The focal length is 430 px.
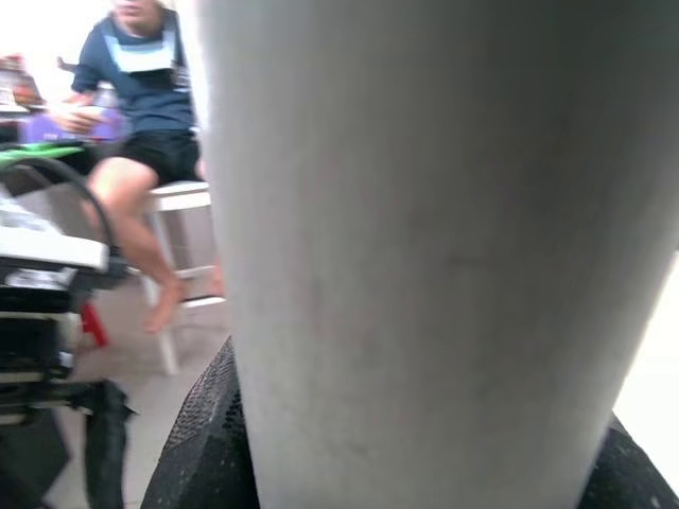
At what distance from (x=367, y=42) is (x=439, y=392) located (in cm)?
3.9

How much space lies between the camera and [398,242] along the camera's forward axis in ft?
0.149

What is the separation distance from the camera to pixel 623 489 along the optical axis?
6.1 centimetres

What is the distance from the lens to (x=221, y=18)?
1.72 inches

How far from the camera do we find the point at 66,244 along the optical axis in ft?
0.584

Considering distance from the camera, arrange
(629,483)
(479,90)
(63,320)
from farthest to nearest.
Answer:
(63,320) > (629,483) > (479,90)

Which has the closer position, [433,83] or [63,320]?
[433,83]

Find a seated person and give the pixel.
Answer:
(143, 95)

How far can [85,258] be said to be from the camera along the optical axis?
0.601ft

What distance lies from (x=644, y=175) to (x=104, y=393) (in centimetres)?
24.4

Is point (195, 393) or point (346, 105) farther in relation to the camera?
point (195, 393)

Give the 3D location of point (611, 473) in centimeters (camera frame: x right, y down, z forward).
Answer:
(4.0, 3.2, 6.3)

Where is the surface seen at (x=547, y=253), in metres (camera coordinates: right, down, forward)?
(0.022, 0.000, 0.045)

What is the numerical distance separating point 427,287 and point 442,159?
0.014 metres

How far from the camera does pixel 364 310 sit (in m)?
0.049

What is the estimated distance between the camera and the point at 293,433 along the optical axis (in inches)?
2.34

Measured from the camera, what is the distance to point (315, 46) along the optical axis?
0.132ft

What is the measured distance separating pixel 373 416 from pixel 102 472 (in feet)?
0.659
